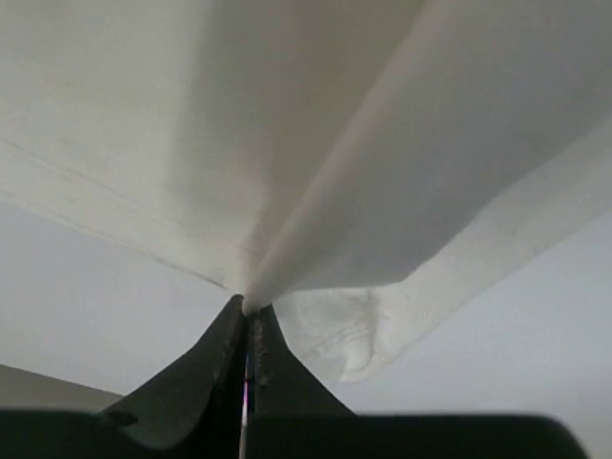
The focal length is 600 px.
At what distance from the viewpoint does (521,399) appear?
25.9 centimetres

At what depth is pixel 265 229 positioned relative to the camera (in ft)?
0.58

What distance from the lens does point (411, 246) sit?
0.574ft

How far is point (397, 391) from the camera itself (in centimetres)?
26.2

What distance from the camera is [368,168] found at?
0.15m

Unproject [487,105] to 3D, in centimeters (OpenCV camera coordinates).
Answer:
(4.1, -2.8, 13.7)

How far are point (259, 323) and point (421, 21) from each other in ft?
0.23

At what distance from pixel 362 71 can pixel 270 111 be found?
24 mm

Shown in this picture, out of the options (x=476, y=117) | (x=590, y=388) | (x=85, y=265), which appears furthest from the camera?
(x=590, y=388)

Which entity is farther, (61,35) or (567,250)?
(567,250)

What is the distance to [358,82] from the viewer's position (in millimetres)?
135

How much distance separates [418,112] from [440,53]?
16 millimetres

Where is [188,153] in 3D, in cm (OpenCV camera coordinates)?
(-3.1, -2.0, 15.6)

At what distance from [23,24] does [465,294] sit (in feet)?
0.49

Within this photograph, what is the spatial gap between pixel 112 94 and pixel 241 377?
0.264 feet

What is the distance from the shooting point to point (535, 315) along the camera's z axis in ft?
0.68

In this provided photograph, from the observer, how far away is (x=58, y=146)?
0.16m

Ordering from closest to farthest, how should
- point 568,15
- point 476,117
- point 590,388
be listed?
point 568,15, point 476,117, point 590,388

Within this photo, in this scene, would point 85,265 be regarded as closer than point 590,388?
Yes

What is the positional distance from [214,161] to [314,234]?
3.6 centimetres

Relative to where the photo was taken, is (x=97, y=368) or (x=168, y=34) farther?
(x=97, y=368)

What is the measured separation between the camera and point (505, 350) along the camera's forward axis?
22.7 cm

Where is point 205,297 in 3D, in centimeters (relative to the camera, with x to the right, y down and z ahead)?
(-3.6, 2.4, 21.1)
